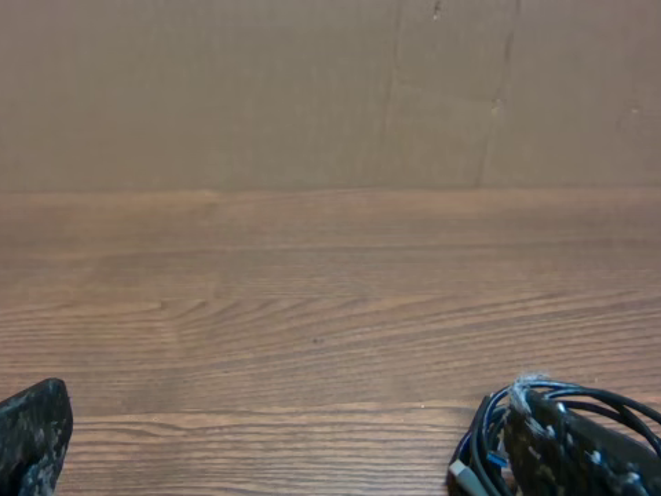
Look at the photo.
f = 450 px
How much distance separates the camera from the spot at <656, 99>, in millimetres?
Close to 635 millimetres.

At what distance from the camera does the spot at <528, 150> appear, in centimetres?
Approximately 64.7 centimetres.

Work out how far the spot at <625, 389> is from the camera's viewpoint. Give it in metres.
It's about 0.336 metres away.

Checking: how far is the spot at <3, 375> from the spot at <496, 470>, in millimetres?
It comes to 331 millimetres.

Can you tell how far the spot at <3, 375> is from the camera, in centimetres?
30.2 centimetres from the camera.

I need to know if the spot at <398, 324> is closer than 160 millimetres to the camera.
Nope.

